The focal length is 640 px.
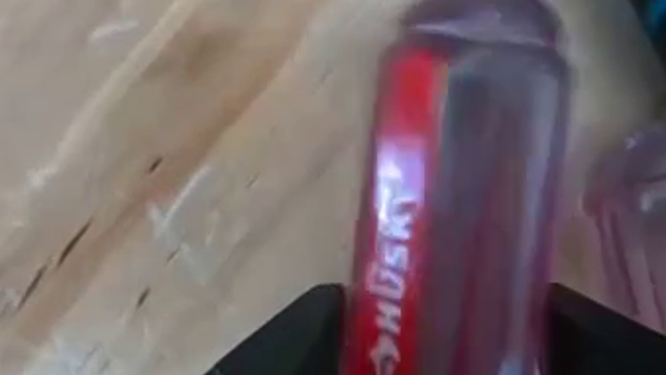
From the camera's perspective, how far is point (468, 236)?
8.1cm

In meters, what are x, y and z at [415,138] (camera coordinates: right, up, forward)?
(0.011, 0.006, 0.080)

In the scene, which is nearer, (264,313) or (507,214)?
(507,214)

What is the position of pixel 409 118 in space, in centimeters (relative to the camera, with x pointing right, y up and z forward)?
(1.0, 0.9, 8.0)

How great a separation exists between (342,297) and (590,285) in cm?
4.4

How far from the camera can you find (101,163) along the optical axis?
9.3 cm

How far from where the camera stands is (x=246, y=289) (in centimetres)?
10.0

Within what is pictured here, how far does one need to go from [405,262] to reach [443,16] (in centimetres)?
3.3

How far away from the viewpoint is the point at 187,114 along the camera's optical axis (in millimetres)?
93

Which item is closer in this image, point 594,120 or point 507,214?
point 507,214

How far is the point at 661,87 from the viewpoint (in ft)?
0.33

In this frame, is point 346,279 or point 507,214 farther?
point 346,279

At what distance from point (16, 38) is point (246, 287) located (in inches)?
1.87

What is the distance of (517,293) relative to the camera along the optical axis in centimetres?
8.3

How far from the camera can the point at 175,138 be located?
93 mm

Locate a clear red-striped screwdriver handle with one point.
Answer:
(452,236)

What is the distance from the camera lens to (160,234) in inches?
3.78

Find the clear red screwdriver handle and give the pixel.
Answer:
(417, 374)

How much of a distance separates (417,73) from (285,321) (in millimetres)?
37
